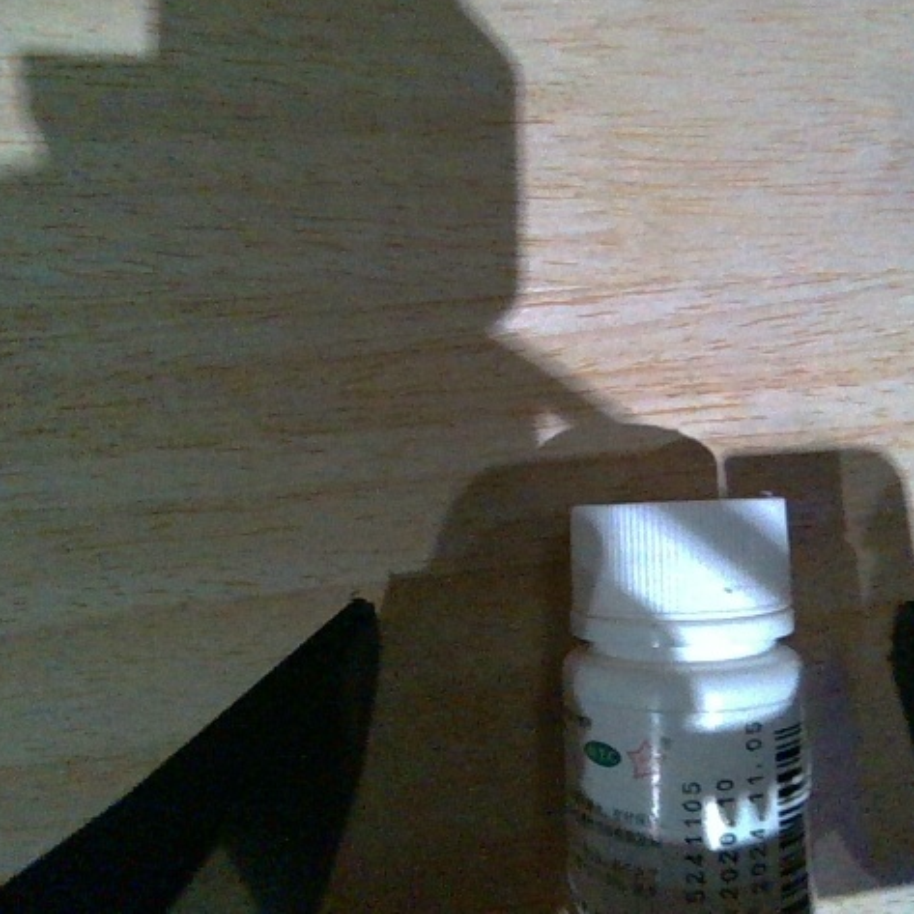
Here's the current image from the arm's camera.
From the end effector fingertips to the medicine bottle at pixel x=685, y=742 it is 0.021 m.
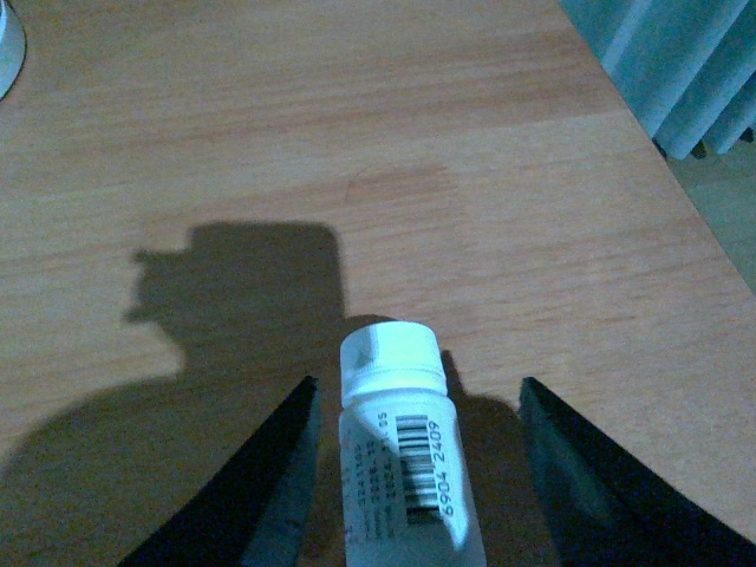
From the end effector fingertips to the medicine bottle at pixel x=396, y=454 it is 0.013 m.
